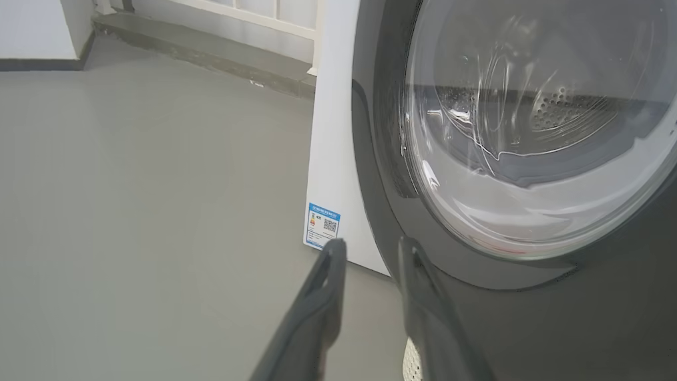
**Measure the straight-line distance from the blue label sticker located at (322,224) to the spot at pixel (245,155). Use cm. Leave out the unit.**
36.2

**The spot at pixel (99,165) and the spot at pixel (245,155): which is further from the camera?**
spot at pixel (245,155)

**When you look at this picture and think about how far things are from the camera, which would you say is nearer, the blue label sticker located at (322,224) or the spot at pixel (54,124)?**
blue label sticker located at (322,224)

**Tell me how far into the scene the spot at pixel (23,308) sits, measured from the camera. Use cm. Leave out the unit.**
49.1

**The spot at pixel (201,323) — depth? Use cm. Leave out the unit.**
52.4

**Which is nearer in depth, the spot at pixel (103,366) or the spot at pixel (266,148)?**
spot at pixel (103,366)

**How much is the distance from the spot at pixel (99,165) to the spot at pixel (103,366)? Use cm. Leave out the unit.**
47.1

